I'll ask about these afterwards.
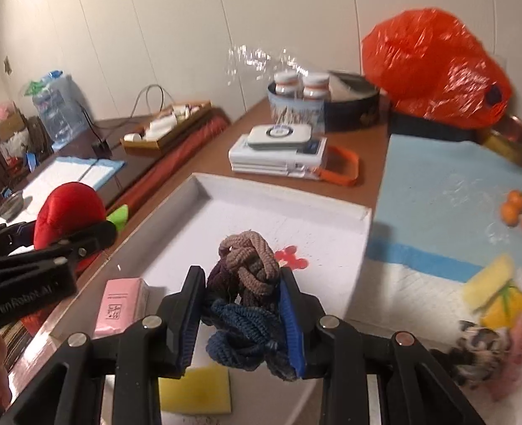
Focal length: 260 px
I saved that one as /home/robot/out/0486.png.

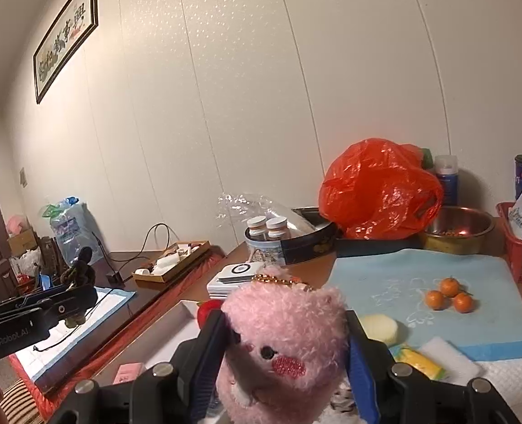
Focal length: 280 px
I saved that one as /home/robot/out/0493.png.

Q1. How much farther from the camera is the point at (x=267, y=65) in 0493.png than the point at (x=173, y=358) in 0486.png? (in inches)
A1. 29.4 inches

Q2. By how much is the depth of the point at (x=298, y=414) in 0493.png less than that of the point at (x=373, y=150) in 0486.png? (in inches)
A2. 13.0 inches

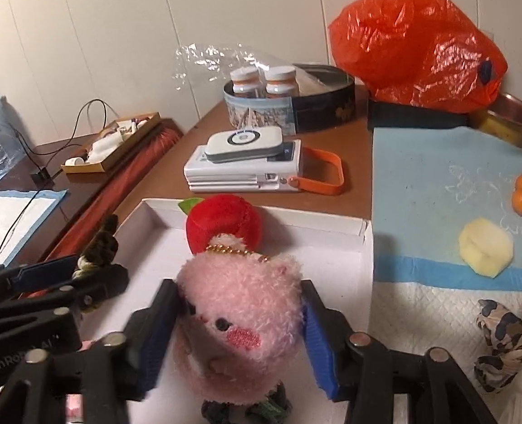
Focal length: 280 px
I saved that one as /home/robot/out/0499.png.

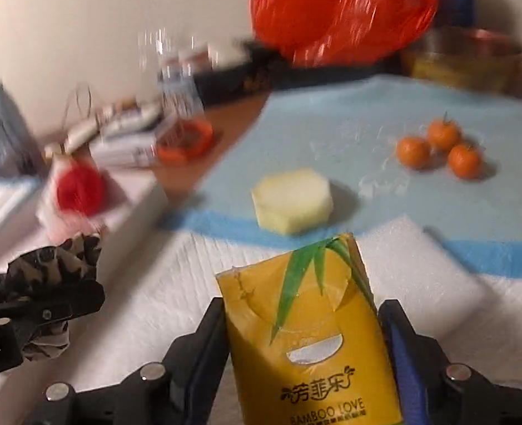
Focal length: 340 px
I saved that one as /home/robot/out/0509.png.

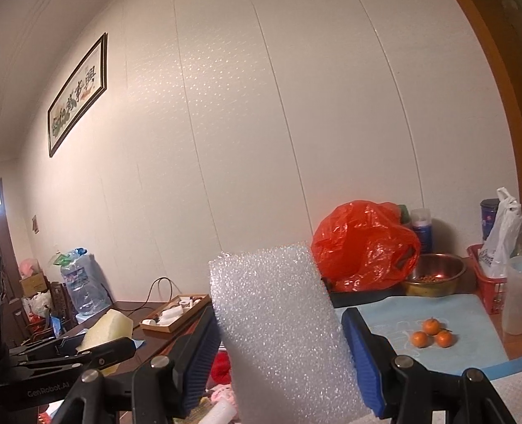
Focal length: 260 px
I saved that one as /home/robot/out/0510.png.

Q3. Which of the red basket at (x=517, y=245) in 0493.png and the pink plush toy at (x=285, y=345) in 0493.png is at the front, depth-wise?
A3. The pink plush toy

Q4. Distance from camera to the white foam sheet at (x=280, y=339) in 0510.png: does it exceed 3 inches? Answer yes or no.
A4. Yes

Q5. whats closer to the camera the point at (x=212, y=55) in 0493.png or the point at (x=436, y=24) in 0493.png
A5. The point at (x=436, y=24) in 0493.png

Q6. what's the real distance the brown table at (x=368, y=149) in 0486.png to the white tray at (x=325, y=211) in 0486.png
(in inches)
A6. Around 8.0 inches

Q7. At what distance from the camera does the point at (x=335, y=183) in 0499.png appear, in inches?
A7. Around 13.4 inches

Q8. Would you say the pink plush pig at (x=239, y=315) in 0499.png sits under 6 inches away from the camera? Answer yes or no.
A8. Yes

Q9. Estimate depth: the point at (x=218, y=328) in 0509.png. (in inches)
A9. Around 4.0 inches

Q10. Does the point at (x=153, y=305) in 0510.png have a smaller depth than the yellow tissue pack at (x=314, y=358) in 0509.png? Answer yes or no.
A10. No

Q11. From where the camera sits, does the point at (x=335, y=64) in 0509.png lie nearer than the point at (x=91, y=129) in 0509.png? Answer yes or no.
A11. Yes

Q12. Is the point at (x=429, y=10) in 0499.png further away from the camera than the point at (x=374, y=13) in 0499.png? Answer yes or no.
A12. No

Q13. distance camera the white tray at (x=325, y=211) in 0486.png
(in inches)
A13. Around 11.8 inches

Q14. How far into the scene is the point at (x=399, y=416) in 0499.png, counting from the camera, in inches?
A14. Around 5.6 inches

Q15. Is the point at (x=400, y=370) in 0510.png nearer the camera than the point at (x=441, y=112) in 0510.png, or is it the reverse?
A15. The point at (x=400, y=370) in 0510.png

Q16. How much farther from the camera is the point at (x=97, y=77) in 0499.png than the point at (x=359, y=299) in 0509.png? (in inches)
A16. 26.3 inches

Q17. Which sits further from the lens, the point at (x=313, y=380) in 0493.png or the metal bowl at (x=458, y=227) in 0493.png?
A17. The metal bowl at (x=458, y=227) in 0493.png

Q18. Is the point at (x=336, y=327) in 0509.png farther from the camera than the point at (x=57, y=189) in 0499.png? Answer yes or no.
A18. No

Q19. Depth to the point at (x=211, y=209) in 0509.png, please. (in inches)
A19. Around 13.2 inches

